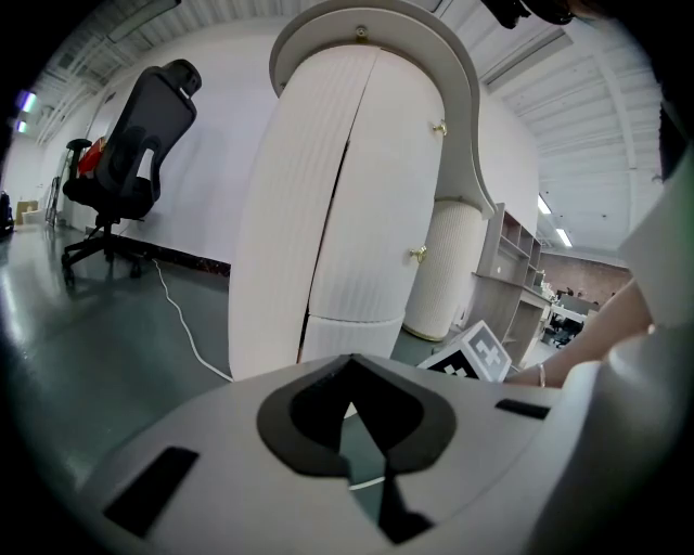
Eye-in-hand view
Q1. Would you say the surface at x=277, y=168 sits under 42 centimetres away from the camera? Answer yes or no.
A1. Yes

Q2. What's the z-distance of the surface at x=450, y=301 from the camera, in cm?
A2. Roughly 74 centimetres.

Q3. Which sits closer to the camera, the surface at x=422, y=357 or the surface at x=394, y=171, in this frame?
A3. The surface at x=394, y=171 is closer to the camera.

